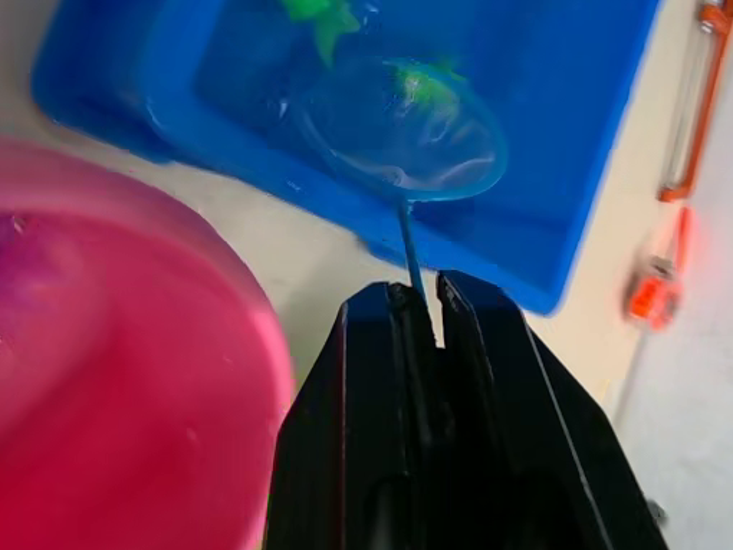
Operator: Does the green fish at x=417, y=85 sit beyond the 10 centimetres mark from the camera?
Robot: Yes.
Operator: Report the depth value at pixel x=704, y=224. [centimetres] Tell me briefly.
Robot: Looks like 48.1 centimetres.
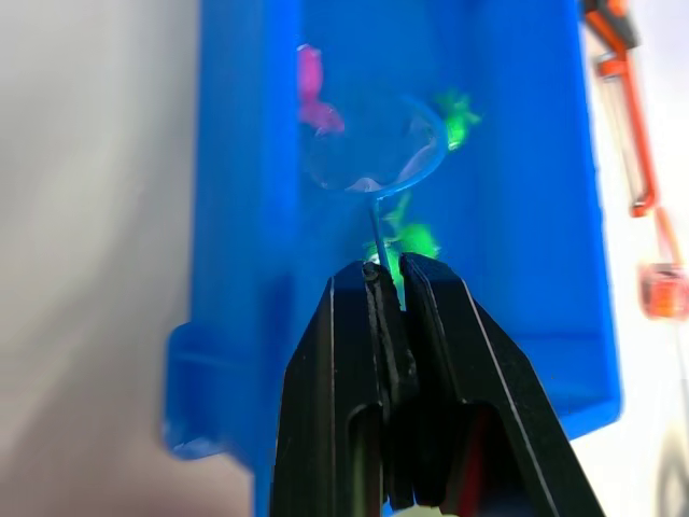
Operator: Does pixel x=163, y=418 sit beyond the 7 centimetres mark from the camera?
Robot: Yes.
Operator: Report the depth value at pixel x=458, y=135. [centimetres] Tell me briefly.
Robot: Looks like 22.2 centimetres.
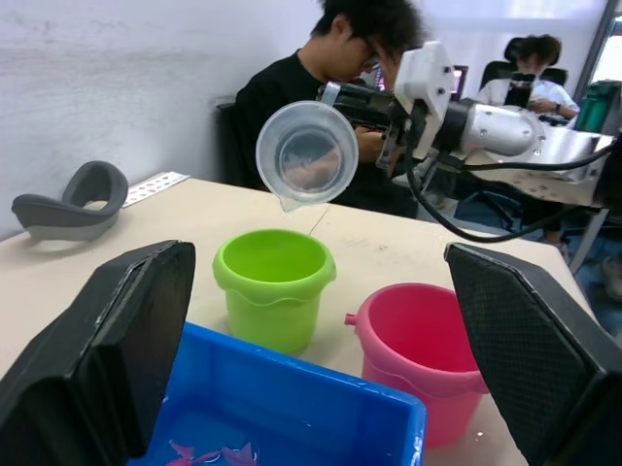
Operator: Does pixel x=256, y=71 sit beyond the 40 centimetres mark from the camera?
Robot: Yes.
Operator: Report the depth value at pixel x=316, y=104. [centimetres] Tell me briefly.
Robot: Looks like 32.2 centimetres.
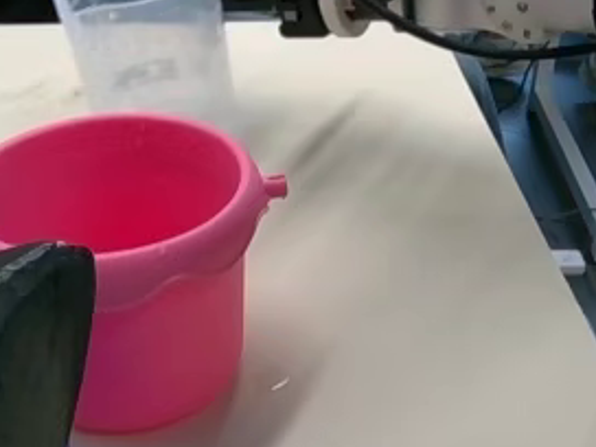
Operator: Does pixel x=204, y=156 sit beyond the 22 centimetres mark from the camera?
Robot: Yes.
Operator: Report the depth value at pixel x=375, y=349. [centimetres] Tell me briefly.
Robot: Looks like 34.9 centimetres.
